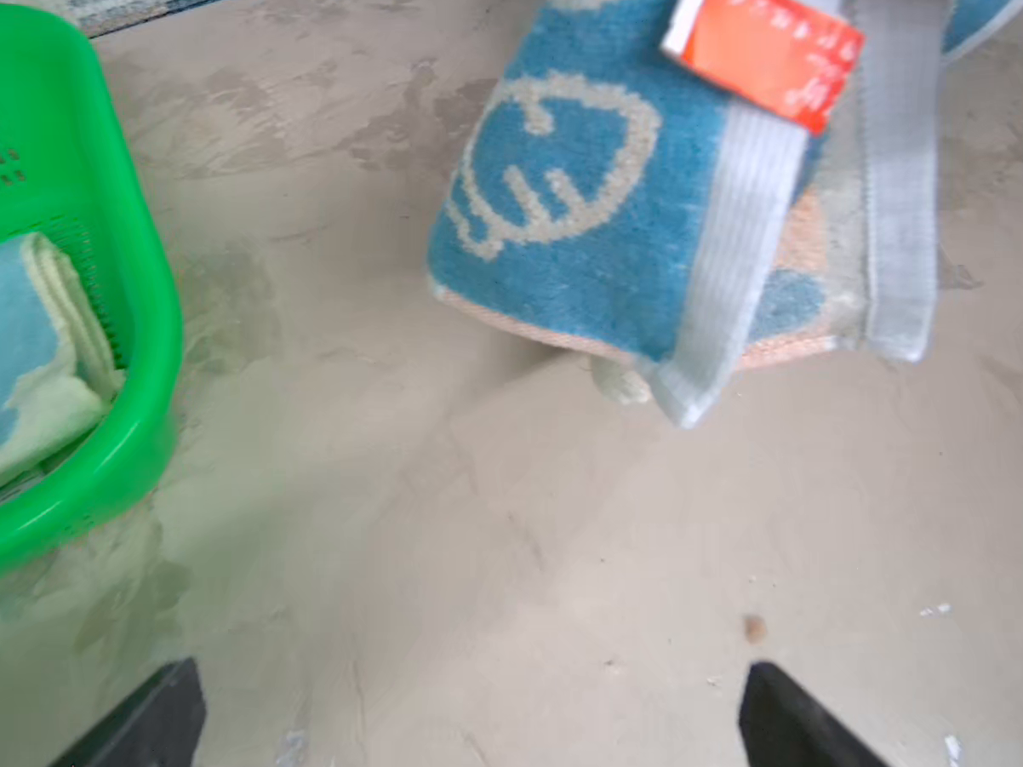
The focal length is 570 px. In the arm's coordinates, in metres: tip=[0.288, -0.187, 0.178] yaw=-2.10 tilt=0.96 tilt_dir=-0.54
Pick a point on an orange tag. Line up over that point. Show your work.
Orange tag: pixel (768, 47)
Going straight down, the gripper lands at: (460, 641)
Offset right in the image ≈ 0.052 m
Offset up in the image ≈ 0.082 m
Image right, in the arm's axes = (cos(yaw), sin(yaw)) = (cos(-2.10), sin(-2.10)) = (-0.505, -0.863)
Image up, in the arm's axes = (-sin(yaw), cos(yaw)) = (0.863, -0.505)
Move = offset right × image right + offset up × image up = 0.052 × (-0.505, -0.863) + 0.082 × (0.863, -0.505) = (0.045, -0.086) m
New position = tip + move = (0.288, -0.187) + (0.045, -0.086) = (0.333, -0.273) m
Length of the move = √(0.045² + (-0.086)²) = 0.097 m
Lined up before the move (within 0.02 m)? 0.097 ≥ 0.02, so no
